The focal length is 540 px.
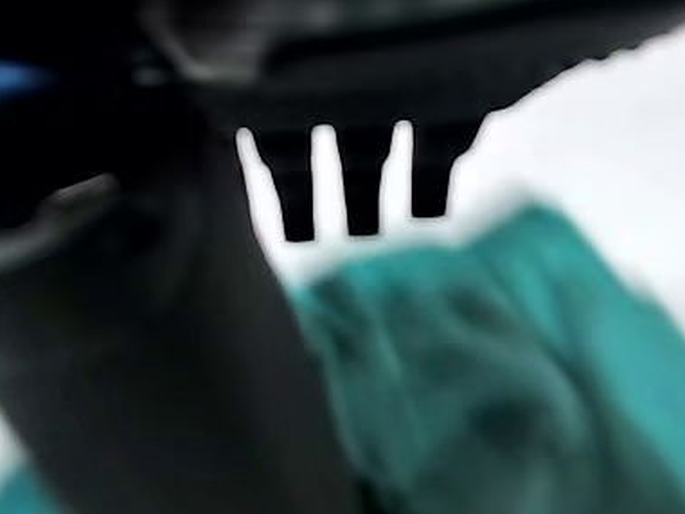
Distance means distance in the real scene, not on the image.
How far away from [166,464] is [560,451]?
4.26 inches

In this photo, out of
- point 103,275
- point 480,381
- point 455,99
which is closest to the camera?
point 103,275

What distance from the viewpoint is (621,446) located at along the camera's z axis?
0.142m

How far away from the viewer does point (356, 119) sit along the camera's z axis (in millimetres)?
76

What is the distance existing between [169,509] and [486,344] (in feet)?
0.318

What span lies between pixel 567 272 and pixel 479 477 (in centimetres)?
10.8

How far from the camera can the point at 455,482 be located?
0.111 m

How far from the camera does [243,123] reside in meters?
0.072

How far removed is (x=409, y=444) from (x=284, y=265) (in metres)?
0.183

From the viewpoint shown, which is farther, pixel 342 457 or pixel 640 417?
pixel 640 417

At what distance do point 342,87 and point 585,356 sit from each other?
13.3 centimetres

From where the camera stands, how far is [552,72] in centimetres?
6.9

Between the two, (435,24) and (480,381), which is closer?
(435,24)

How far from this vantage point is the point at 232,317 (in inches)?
2.55

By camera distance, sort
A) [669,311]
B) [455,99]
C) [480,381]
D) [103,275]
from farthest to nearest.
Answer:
[669,311] > [480,381] > [455,99] > [103,275]

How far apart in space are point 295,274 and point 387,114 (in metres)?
0.158

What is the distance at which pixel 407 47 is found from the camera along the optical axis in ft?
0.200

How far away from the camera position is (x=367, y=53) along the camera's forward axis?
0.201ft

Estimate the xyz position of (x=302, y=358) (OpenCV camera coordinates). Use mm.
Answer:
(-6, 14, 79)

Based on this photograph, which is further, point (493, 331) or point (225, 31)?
point (493, 331)

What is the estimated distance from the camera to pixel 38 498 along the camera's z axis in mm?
146

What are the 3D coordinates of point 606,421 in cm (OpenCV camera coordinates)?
(7.1, 4.4, 14.8)

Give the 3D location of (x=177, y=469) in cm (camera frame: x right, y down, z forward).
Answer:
(-2.0, 2.5, 6.7)
